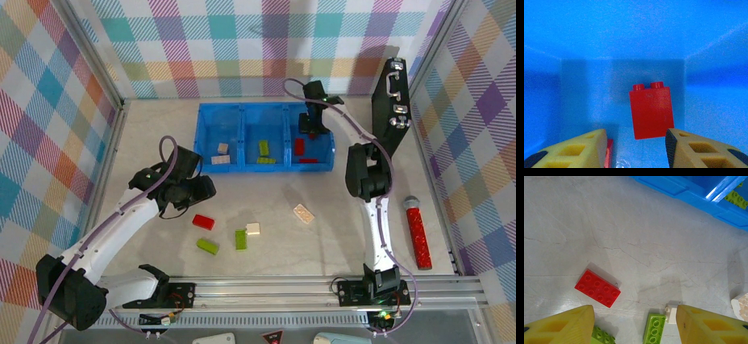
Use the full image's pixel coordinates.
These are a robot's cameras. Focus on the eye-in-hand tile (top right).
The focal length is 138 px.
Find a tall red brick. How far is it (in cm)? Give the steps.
Position in the image: (651, 112)
Edges: (649, 88), (655, 137)
Size in pixels = √((655 − 649)² + (137 − 88)²) = 49 px
Actual size ≈ 3.9 cm
Depth = focal length × actual size / size in pixels = 138 × 3.9 / 49 = 11.0 cm
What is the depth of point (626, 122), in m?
0.14
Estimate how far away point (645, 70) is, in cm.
13.7
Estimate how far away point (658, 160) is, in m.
0.14
